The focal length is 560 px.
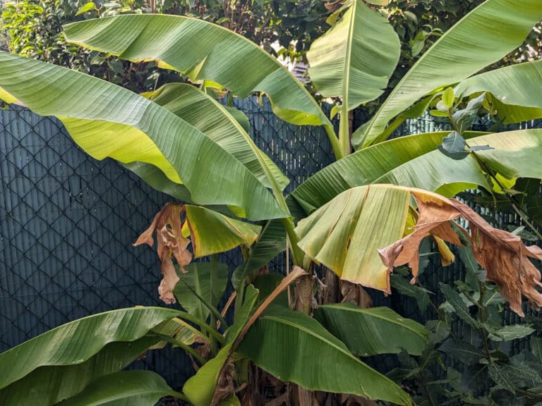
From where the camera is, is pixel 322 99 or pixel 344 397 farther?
pixel 322 99

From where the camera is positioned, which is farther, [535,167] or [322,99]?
[322,99]

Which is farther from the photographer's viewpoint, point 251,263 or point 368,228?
point 251,263

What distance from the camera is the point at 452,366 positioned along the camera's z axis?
358 centimetres

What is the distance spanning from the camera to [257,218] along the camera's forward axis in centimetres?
232

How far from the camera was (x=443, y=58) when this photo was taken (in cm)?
304

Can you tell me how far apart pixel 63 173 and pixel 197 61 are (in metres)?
1.34

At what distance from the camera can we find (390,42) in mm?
3380

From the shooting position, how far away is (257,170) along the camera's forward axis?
286cm

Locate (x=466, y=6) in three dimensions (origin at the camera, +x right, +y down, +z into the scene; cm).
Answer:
(154, -155, 440)

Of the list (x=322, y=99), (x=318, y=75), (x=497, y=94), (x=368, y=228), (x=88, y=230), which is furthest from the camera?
(x=322, y=99)

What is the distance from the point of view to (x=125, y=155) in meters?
2.24

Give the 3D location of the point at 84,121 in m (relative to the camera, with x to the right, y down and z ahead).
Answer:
(-0.70, -0.30, 2.12)

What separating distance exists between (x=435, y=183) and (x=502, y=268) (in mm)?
556

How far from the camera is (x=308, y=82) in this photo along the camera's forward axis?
4.89 m

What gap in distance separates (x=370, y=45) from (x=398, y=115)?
45 centimetres

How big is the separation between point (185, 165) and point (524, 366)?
1.64 m

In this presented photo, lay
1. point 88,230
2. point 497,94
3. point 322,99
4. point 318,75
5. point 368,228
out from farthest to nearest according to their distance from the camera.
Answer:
point 322,99, point 88,230, point 318,75, point 497,94, point 368,228

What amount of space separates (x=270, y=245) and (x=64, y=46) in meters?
2.93

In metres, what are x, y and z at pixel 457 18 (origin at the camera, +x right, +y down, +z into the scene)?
(1.50, -1.49, 4.50)

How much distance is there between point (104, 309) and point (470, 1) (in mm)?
3551

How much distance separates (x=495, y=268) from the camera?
192 cm

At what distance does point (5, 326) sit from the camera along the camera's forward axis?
3.68 metres
